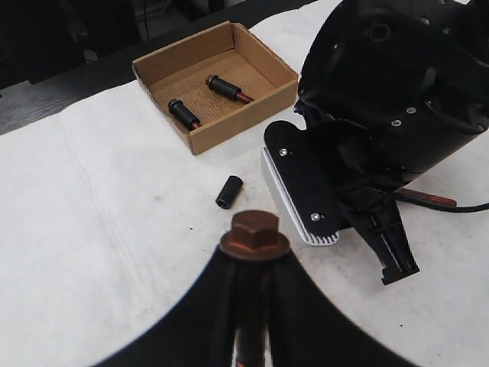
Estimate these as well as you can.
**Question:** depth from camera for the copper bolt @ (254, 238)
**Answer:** 105 mm

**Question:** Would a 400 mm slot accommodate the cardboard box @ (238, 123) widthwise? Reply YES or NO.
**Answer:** YES

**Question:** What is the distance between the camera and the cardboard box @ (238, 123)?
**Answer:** 444 mm

